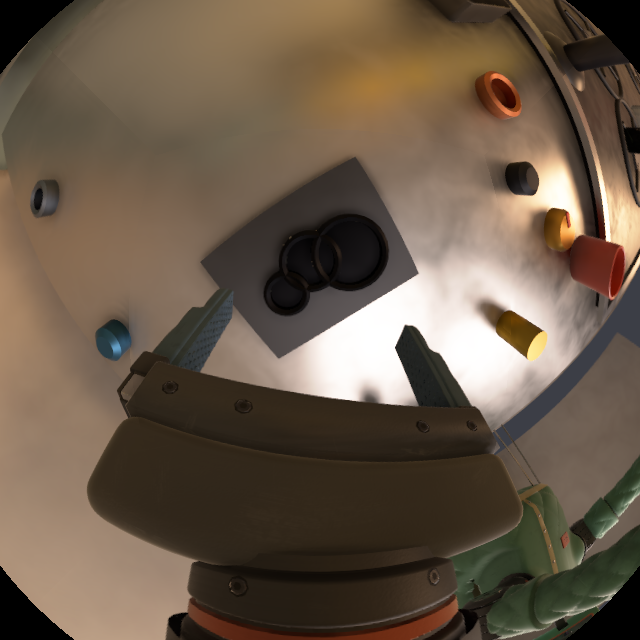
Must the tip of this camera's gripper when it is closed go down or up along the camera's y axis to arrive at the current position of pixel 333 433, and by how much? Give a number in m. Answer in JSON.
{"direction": "down", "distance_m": 0.028}

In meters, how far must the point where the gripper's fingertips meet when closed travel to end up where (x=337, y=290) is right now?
0.07

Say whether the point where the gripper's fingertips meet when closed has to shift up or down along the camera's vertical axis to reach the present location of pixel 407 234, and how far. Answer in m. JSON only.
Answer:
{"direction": "up", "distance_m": 0.081}

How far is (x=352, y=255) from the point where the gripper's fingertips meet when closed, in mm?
79

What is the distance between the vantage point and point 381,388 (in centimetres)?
28.2

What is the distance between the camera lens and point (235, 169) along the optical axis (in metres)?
0.17

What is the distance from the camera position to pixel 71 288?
19.2 centimetres

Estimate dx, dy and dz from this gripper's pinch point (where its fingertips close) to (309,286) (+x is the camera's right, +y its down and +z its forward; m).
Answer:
(-0.008, -0.028, 0.049)

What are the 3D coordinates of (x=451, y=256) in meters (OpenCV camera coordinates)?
(0.136, -0.065, 0.220)

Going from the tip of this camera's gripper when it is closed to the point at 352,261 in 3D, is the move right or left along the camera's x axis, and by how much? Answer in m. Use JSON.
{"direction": "right", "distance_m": 0.028}

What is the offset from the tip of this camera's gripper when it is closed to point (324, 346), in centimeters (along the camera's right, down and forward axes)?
(0.5, 2.7, 9.8)

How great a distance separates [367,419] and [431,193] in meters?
0.22

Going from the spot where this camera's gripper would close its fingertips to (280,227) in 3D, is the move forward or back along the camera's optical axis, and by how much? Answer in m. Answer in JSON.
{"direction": "forward", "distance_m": 0.035}

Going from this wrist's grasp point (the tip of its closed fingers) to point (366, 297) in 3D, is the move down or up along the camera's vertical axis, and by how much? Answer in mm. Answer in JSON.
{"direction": "up", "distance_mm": 21}

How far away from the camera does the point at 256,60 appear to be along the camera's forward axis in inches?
4.91

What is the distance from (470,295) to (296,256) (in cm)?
19.8

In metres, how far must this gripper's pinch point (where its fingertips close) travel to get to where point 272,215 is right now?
0.10

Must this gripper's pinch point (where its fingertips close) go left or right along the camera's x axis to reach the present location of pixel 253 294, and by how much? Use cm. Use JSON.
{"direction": "left", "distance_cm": 5.8}

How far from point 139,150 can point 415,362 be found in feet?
0.98

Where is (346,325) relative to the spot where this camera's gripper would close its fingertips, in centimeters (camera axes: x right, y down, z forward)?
(2.7, 0.5, 9.0)
